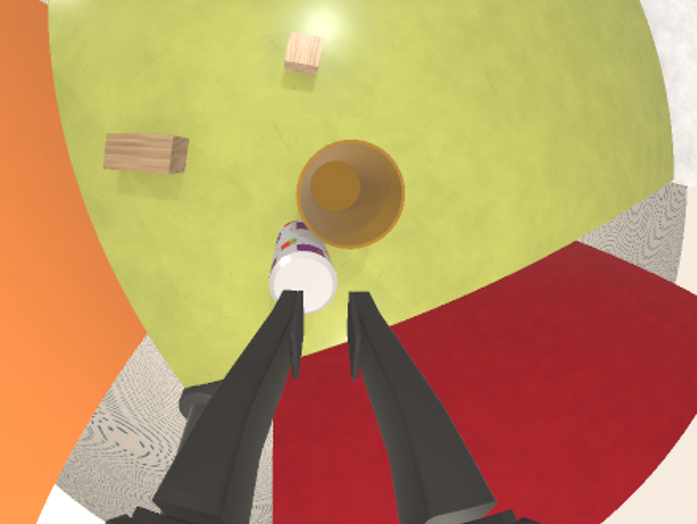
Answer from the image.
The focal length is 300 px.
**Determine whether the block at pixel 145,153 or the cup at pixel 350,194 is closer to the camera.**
block

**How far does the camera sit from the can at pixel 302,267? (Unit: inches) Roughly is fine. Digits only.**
8

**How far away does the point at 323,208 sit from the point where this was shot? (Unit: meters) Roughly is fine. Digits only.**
0.33

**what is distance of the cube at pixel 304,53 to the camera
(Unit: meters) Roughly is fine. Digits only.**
0.24

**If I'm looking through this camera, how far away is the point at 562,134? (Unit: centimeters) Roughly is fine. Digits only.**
36

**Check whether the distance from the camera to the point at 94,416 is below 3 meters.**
Yes.

